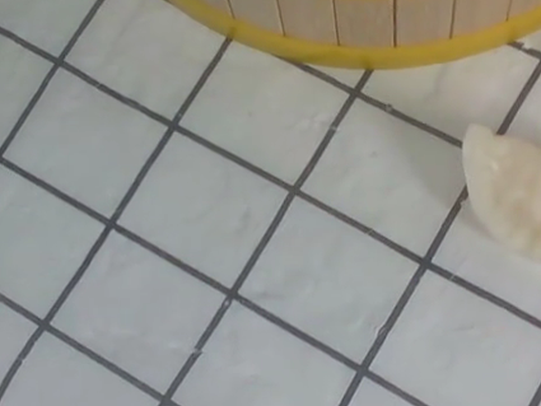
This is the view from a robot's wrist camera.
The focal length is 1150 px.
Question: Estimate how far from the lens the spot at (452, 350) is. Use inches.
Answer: 14.2 inches.

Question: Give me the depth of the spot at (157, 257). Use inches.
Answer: 14.9 inches.

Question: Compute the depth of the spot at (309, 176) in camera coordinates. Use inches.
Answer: 15.0 inches.

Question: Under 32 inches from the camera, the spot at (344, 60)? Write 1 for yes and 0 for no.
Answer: 1

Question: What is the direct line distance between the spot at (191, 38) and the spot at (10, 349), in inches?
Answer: 4.9 inches.

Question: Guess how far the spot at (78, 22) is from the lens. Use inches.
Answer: 16.1 inches.

